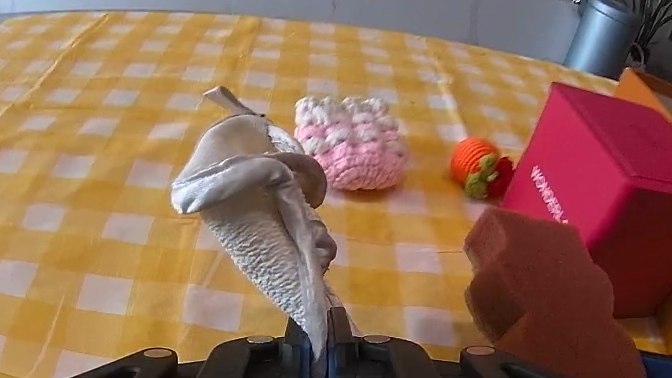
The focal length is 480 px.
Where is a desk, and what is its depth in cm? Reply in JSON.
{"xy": [67, 138], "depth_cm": 35.2}
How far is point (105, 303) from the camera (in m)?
0.247
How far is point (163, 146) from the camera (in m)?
0.360
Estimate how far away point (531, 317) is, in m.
0.170
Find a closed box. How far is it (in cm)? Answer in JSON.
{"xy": [620, 195], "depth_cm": 22.1}
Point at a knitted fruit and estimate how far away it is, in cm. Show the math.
Pixel: (480, 167)
Opposite edges: (467, 196), (492, 143)
Apparent size = √((492 - 467)² + (196 - 143)²) = 59 px
Real size ≈ 4.7 cm
Depth = focal length · real size / apparent size = 480 · 4.7 / 59 = 38.2 cm
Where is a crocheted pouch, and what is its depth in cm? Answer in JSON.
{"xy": [353, 151], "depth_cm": 33.7}
